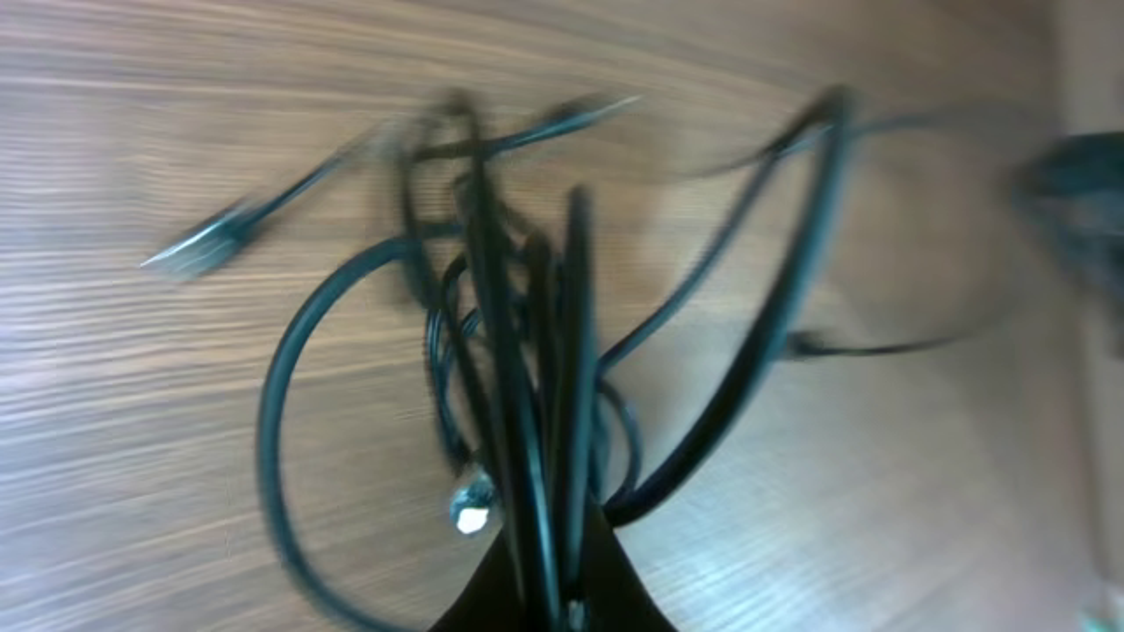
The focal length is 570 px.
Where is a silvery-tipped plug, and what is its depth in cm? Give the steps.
Location: (475, 497)
Opposite edges: (461, 533), (483, 470)
Size in pixels = √((483 − 461)² + (533 − 470)²) = 67 px
True size ≈ 2.8 cm
Depth = focal length × true size ÷ size in pixels = 570 × 2.8 ÷ 67 = 23.8 cm
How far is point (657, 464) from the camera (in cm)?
30.7
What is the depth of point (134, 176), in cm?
18.8
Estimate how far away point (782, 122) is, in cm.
37.7
